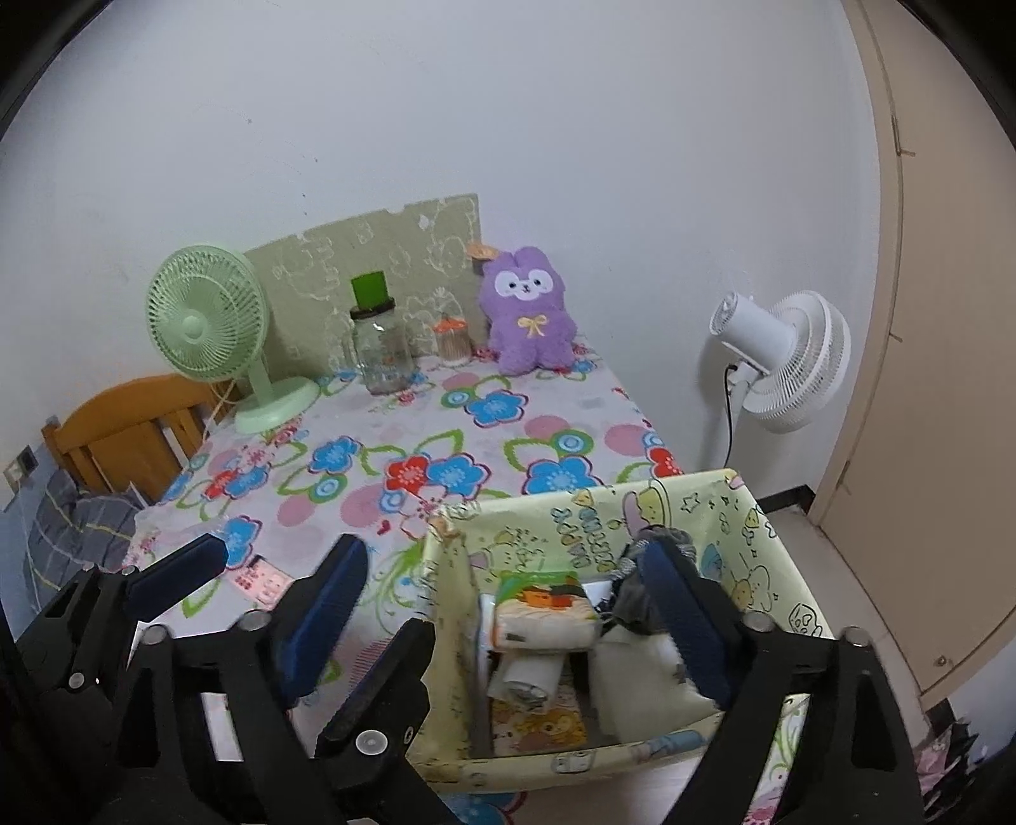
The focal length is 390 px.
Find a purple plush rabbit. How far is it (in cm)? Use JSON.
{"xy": [534, 330], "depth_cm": 56.7}
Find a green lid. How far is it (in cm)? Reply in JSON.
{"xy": [368, 287], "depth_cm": 51.8}
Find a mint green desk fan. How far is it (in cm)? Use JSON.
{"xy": [206, 310], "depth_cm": 39.8}
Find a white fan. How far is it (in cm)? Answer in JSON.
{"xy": [795, 348], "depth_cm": 54.5}
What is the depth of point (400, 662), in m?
0.085
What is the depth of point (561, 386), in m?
0.548
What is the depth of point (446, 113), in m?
0.480
